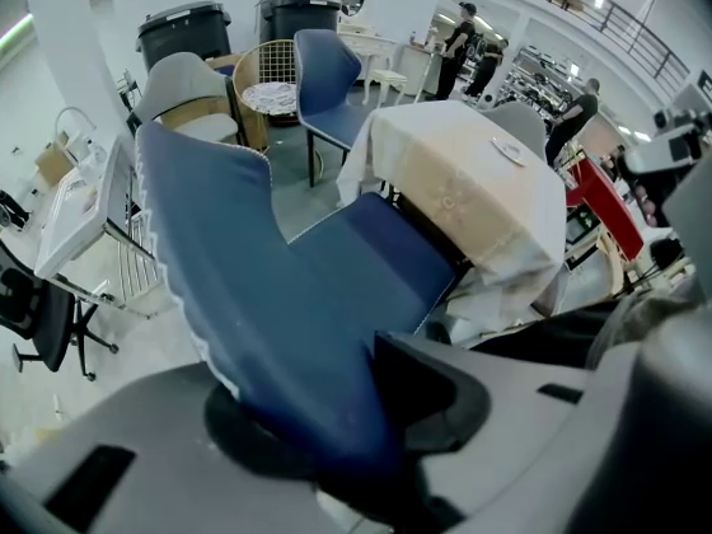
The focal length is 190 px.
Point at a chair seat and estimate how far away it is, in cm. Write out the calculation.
Position in the image: (389, 276)
Endpoints: (336, 212), (423, 320)
Size in pixels = √((423 − 336)² + (320 − 212)²) = 139 px
True size ≈ 38.0 cm
Depth = focal length × true size ÷ size in pixels = 190 × 38.0 ÷ 139 = 51.9 cm
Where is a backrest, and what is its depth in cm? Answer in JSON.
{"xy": [327, 66], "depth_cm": 71.0}
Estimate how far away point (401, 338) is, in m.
0.09
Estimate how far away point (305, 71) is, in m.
0.62
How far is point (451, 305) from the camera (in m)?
0.64
